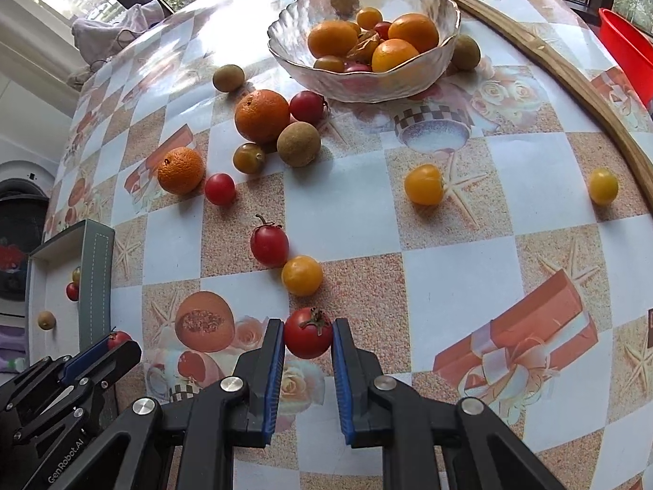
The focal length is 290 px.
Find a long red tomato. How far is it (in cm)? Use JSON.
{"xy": [269, 243], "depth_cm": 15.7}
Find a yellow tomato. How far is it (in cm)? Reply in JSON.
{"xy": [302, 275], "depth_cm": 14.9}
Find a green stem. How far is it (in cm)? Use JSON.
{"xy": [317, 317], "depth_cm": 11.4}
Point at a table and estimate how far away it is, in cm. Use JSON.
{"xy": [527, 226], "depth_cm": 12.6}
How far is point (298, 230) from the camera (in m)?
0.173
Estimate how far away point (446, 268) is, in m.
0.139
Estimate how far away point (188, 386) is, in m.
0.179
